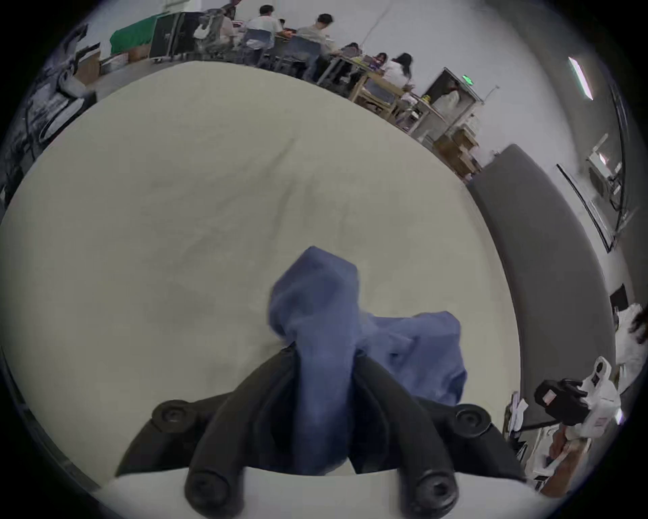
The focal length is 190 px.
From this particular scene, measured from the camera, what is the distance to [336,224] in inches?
12.61

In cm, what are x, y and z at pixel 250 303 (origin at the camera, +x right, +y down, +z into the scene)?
(-8.5, 5.0, 20.6)

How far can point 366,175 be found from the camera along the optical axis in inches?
17.43

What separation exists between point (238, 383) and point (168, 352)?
0.082m

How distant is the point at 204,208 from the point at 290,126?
0.341 m

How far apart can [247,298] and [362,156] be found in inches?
19.24

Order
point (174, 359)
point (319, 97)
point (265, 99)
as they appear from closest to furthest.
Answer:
point (174, 359) → point (265, 99) → point (319, 97)

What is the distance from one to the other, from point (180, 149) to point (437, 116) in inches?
127.75

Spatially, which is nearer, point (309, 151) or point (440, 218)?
point (309, 151)

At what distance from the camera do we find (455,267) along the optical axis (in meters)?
0.454

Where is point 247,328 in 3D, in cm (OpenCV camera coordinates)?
(-8.4, 7.5, 19.3)

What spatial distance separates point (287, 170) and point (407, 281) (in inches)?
12.15

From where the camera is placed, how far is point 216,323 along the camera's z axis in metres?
0.180

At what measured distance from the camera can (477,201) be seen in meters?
0.907

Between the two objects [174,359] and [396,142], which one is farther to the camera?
[396,142]

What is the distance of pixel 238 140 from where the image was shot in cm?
31.4

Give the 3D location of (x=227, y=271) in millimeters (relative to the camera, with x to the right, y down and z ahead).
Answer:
(-115, 13, 210)

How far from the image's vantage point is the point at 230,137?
30.8cm

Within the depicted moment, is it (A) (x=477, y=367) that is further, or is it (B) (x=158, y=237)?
(A) (x=477, y=367)

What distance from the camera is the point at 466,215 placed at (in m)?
0.751

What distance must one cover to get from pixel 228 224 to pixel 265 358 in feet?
0.578

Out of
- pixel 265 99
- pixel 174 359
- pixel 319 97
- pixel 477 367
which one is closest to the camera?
pixel 174 359

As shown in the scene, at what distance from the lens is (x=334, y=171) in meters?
0.392
